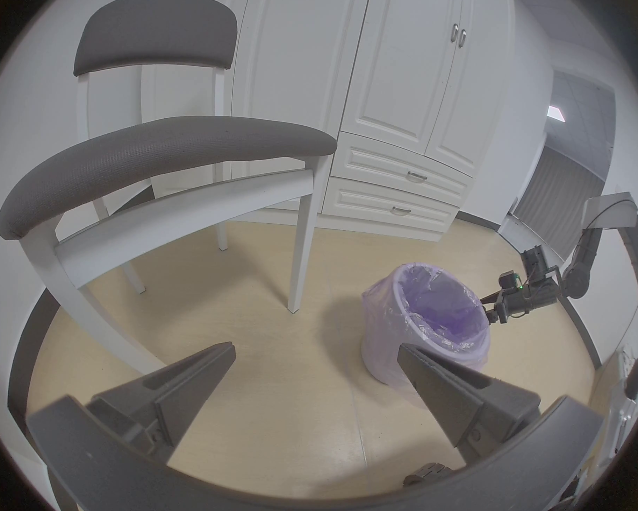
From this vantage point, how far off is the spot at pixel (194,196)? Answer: Approximately 136 millimetres
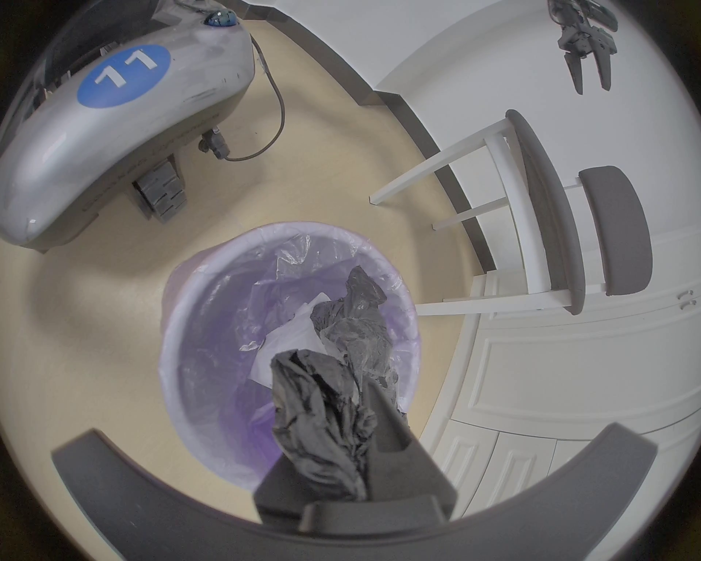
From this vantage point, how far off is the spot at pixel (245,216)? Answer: Approximately 334 millimetres
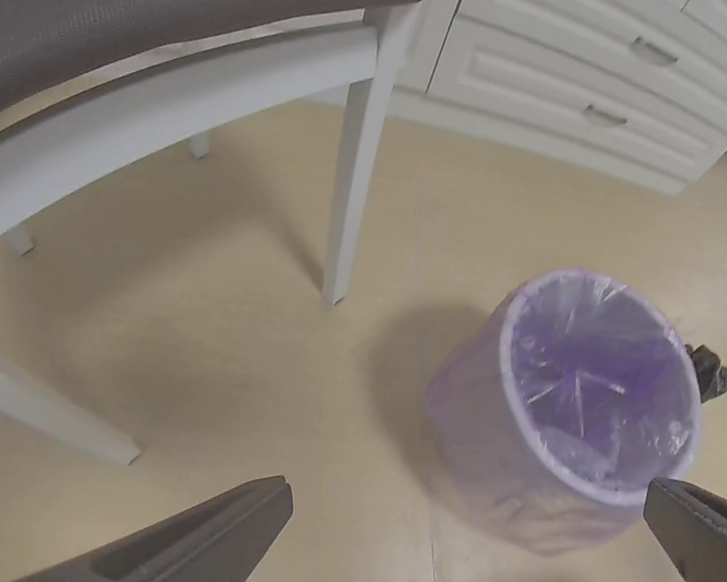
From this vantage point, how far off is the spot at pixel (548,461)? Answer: Approximately 250 millimetres
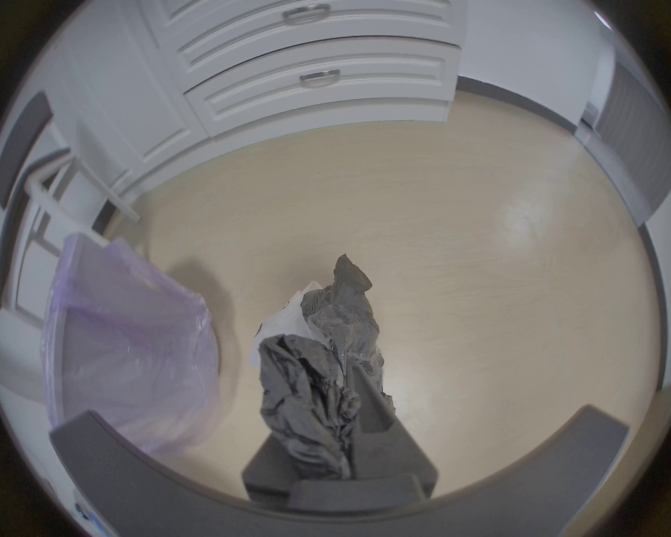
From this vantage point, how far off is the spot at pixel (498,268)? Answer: Approximately 245 millimetres
